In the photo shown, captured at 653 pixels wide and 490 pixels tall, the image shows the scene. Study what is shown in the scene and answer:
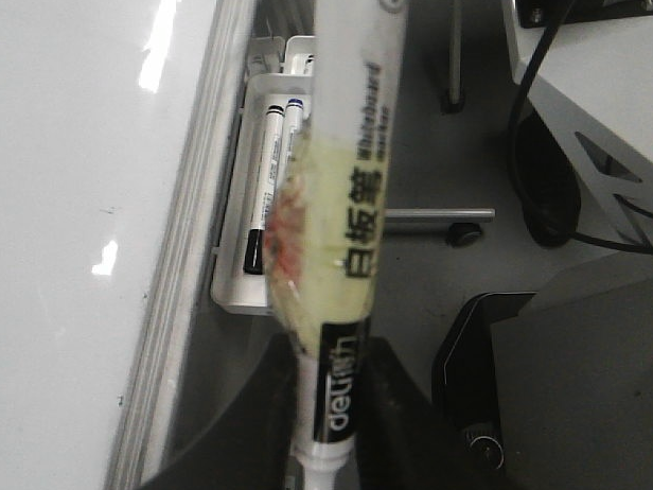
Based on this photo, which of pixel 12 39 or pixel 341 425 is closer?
pixel 341 425

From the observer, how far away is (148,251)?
19.7cm

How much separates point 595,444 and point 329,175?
58.7cm

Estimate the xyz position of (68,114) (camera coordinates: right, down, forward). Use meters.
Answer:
(-0.094, -0.048, 0.191)

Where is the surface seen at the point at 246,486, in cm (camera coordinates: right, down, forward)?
(-1.0, 2.9, 6.4)

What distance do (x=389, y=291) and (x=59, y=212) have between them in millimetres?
925

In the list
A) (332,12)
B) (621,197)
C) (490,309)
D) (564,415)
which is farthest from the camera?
(490,309)

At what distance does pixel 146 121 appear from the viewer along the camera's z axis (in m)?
0.209

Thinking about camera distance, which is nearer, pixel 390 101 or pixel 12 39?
pixel 390 101

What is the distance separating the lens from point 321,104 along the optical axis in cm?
8.3

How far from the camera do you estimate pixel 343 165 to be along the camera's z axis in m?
0.084

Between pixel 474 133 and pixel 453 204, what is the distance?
18.6 centimetres

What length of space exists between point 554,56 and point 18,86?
329 millimetres

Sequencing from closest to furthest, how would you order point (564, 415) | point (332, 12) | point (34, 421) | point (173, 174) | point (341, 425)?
1. point (332, 12)
2. point (341, 425)
3. point (34, 421)
4. point (173, 174)
5. point (564, 415)

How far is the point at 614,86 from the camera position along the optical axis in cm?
35.2

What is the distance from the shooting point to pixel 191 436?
0.193 meters

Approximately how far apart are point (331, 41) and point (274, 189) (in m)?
0.321

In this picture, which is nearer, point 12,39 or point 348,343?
point 348,343

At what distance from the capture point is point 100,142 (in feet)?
0.640

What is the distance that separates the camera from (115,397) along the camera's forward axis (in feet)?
0.583

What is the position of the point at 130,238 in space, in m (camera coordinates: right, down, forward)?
(-0.072, -0.003, 0.194)

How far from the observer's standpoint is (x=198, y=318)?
0.200 metres

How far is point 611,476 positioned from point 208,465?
0.581m
